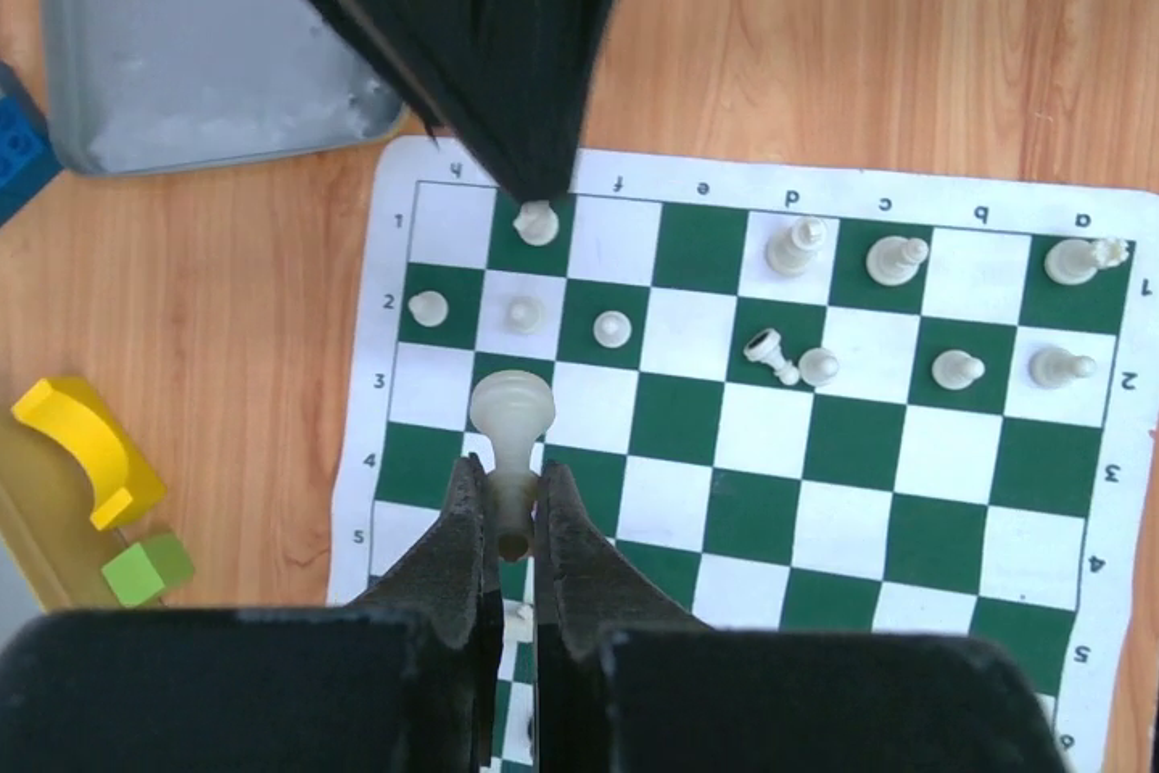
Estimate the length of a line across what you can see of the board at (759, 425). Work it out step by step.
Physical size ≈ 33.5 cm
Endpoints: (353, 361), (1146, 486)
Size in pixels = √((1146 - 353)² + (486 - 361)²) = 803 px
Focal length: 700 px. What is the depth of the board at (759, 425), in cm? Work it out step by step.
Distance = focal length · physical size / size in pixels = 700 · 33.5 / 803 = 29.2 cm
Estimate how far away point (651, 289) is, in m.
0.303
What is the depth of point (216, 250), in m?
0.338
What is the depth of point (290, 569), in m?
0.335
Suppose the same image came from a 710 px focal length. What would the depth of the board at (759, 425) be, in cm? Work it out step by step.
Distance = focal length · physical size / size in pixels = 710 · 33.5 / 803 = 29.6 cm
